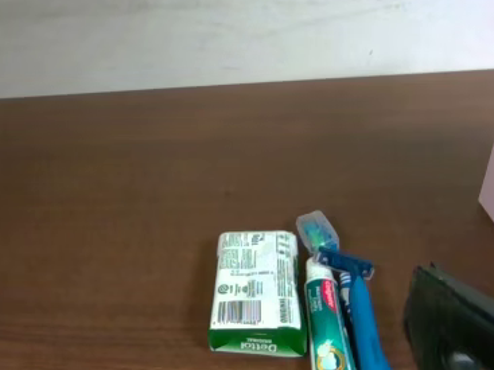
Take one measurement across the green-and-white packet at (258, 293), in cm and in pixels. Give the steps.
Actual span ≈ 5.1 cm
Endpoints: (214, 293), (298, 293)
Apparent span = 298 - 214 = 84 px
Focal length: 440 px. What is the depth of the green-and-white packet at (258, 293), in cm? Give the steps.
Distance from the camera = focal length · actual span / apparent span = 440 · 5.1 / 84 = 26.7 cm
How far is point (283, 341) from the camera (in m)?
0.249
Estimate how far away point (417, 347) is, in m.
0.091
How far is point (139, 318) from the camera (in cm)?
29.8
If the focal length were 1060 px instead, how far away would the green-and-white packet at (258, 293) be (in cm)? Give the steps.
Distance from the camera = focal length · actual span / apparent span = 1060 · 5.1 / 84 = 64.4 cm
